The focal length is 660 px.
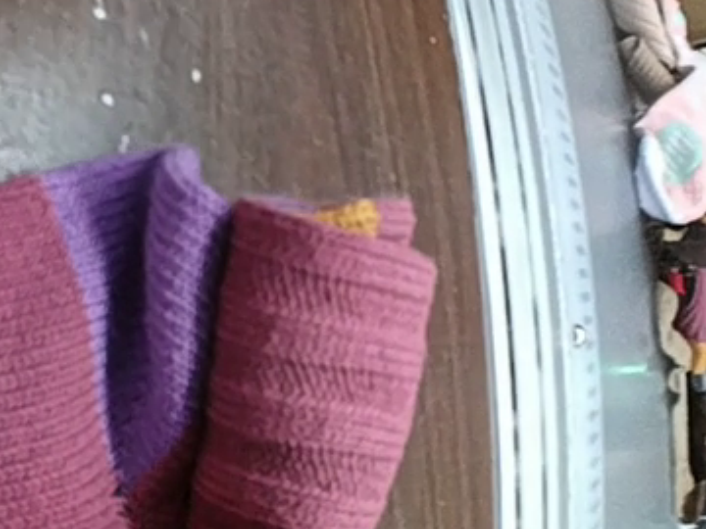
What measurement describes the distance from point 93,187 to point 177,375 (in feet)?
0.092

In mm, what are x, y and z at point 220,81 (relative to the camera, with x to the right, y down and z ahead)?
(-24, -34, 119)

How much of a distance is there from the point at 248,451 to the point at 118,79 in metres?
0.061

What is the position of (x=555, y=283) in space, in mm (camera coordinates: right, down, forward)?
(86, 8, 270)

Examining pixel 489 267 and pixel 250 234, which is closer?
pixel 250 234

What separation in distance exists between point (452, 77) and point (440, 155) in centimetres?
3.4

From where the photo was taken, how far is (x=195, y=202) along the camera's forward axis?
0.278 ft

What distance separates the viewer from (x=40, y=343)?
7.3cm

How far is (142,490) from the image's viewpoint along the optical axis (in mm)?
83

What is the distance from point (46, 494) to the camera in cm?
7.0

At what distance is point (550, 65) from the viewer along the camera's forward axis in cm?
30.7

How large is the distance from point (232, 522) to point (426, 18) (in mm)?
170

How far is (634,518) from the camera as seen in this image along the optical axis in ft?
1.260

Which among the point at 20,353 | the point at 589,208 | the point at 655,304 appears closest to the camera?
the point at 20,353

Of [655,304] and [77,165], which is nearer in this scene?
[77,165]

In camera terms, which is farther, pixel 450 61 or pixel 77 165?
pixel 450 61

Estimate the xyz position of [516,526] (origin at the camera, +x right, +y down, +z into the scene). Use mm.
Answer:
(59, 91, 215)

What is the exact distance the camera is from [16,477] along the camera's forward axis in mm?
67

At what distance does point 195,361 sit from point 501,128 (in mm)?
185

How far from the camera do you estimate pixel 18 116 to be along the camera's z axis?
8.2cm

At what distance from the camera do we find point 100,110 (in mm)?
95

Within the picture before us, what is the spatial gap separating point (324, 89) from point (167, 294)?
3.13 inches

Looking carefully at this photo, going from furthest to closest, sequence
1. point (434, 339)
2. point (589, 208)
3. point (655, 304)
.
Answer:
point (655, 304)
point (589, 208)
point (434, 339)
